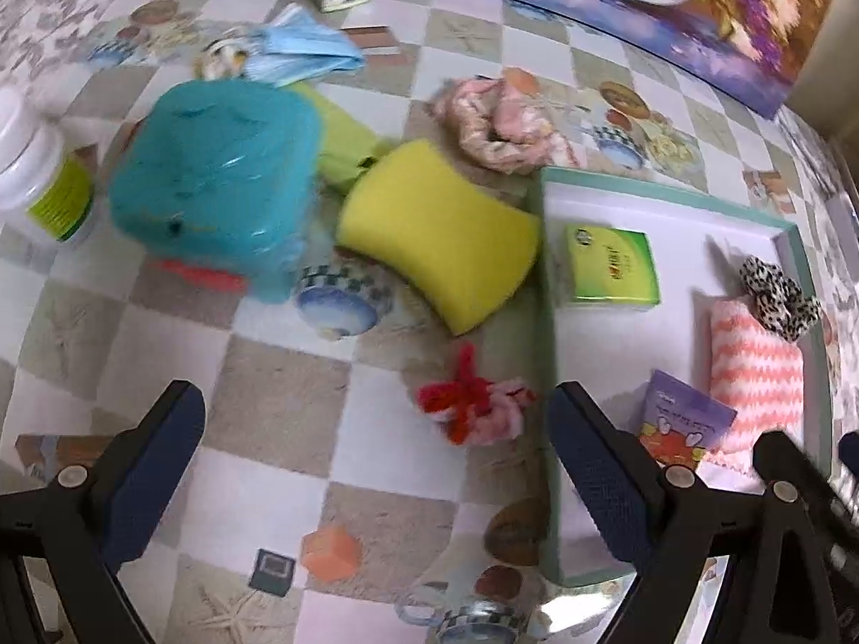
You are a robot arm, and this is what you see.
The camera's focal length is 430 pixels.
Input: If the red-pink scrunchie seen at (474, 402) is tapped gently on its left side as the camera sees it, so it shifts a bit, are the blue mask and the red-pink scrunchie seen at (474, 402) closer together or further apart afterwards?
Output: Further apart
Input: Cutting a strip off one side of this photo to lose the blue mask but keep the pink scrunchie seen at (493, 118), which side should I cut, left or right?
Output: Left
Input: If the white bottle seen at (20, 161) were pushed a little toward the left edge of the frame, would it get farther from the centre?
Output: Yes
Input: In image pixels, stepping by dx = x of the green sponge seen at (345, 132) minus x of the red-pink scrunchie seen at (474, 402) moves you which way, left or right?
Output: Left
